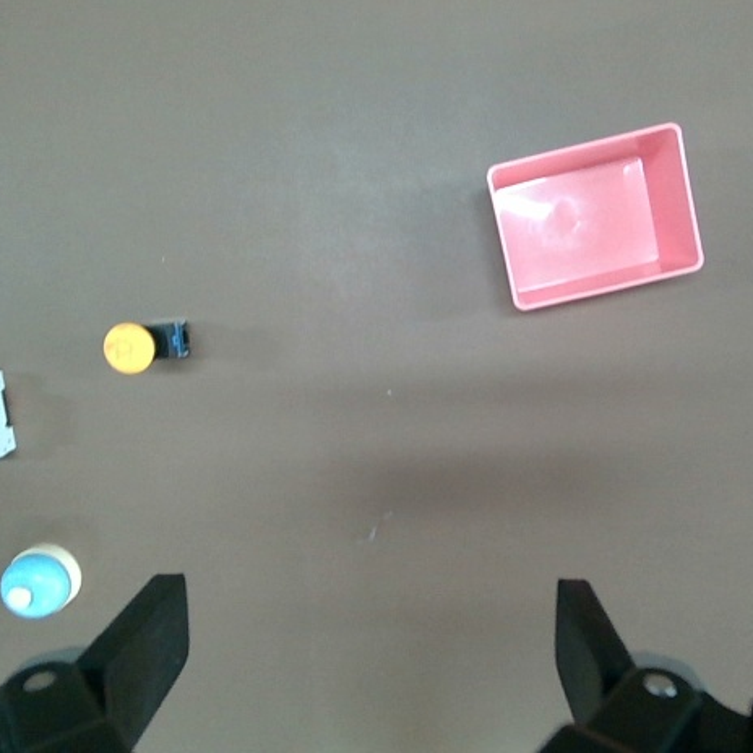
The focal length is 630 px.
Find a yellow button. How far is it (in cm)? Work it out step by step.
Position in the image: (129, 346)
Endpoints: (129, 323), (129, 374)
Span in the image = 374 - 323 = 51 px
True span ~ 3.9 cm
Distance from the camera = focal length * true span / span in the image = 630 * 3.9 / 51 = 48.2 cm
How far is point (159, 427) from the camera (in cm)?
56.5
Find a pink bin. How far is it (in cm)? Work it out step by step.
Position in the image: (598, 218)
Endpoints: (502, 238), (691, 195)
Span in the image = sqrt((691 - 502)**2 + (238 - 195)**2) = 194 px
True span ~ 14.9 cm
Distance from the camera = focal length * true span / span in the image = 630 * 14.9 / 194 = 48.4 cm
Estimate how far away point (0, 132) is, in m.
0.533
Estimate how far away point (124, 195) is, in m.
0.537
